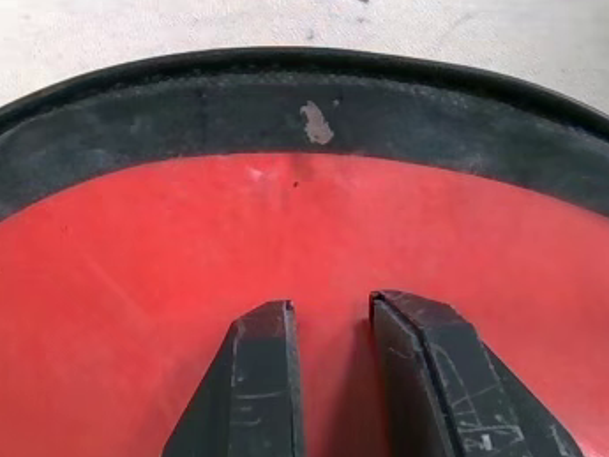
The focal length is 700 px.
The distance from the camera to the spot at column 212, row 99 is five inches.
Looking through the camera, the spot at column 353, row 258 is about five inches away.
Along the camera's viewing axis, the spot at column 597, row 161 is five inches out.
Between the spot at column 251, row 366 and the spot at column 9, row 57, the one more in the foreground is the spot at column 251, row 366.
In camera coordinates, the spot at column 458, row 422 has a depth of three inches.
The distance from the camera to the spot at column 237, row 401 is three inches.
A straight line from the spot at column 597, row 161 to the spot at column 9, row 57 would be five inches long.
